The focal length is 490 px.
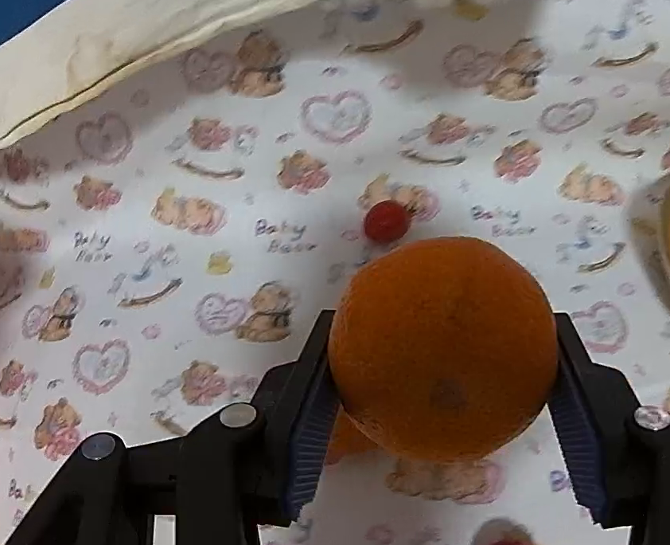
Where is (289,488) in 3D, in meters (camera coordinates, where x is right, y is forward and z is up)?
(-0.009, 0.075, -0.035)

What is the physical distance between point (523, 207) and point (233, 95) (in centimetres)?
18.7

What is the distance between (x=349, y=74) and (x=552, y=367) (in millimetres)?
182

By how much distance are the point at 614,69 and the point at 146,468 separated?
269mm

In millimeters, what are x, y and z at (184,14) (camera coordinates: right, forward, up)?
(-61, 160, 93)

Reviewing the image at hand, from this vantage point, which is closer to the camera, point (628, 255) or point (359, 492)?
point (359, 492)

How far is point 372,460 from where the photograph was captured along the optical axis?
0.663ft

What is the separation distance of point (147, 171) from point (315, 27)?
0.431 ft

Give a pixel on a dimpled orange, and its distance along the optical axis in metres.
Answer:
(442,349), 0.092 metres

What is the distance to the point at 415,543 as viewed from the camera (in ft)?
0.580

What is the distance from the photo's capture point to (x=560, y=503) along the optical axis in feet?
0.582

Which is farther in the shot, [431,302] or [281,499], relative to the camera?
[431,302]

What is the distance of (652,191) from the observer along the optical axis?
28.7 cm

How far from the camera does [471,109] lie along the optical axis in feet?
0.785

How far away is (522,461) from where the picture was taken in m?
0.193

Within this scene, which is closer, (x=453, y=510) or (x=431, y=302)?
(x=431, y=302)

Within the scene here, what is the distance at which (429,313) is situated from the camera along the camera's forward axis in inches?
3.67

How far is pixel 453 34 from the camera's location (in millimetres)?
207
